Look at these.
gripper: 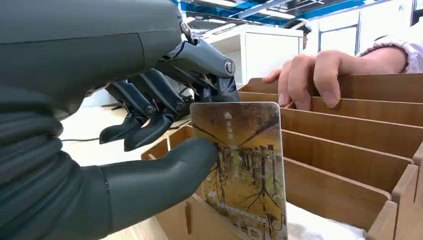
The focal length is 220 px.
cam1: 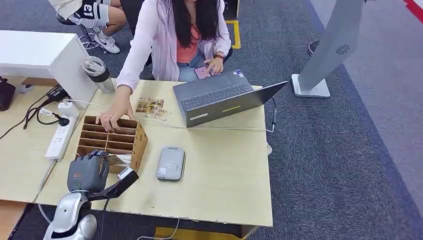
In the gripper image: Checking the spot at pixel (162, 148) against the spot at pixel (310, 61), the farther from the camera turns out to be the spot at pixel (162, 148).
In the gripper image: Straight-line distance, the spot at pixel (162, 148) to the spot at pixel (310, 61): 0.182 meters.
